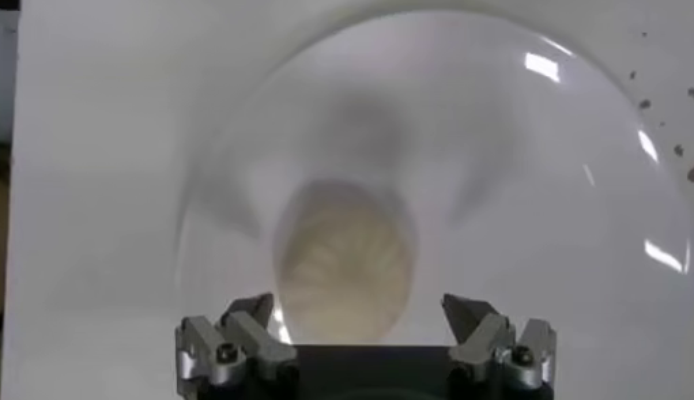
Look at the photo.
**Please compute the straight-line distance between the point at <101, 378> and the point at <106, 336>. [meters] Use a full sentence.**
The distance of the point at <101, 378> from the point at <106, 336> is about 0.025 m.

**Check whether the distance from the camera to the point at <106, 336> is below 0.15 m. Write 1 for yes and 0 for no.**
0

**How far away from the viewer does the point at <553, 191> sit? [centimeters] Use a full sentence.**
From the viewpoint of this photo, the point at <553, 191> is 29.4 cm away.

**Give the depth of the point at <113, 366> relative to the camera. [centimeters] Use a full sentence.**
The point at <113, 366> is at a depth of 26.4 cm.

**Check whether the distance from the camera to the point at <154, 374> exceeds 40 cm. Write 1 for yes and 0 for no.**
0

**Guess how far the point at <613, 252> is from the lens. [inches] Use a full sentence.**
The camera is separated from the point at <613, 252> by 11.8 in.

